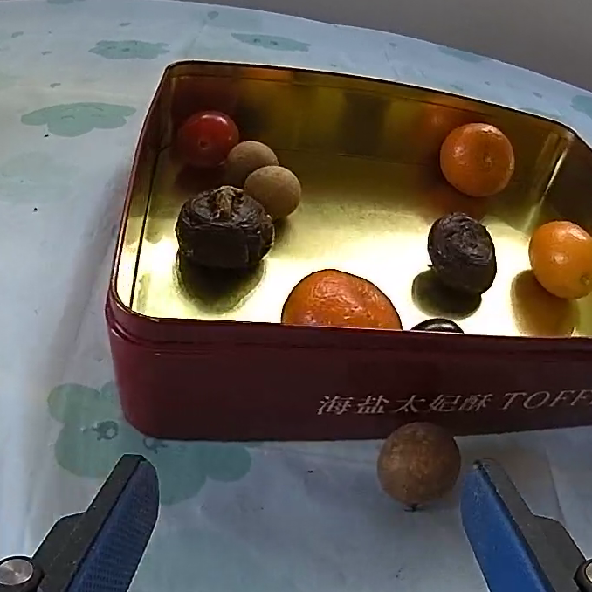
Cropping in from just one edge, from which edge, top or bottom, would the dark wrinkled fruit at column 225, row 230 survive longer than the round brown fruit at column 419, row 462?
Bottom
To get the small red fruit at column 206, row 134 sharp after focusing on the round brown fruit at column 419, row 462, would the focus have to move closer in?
No
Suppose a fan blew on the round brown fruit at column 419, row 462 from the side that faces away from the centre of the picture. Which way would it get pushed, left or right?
Left
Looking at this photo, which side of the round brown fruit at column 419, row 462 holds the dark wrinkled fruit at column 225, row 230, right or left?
Left
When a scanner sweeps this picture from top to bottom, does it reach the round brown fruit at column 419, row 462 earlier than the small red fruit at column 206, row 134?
No
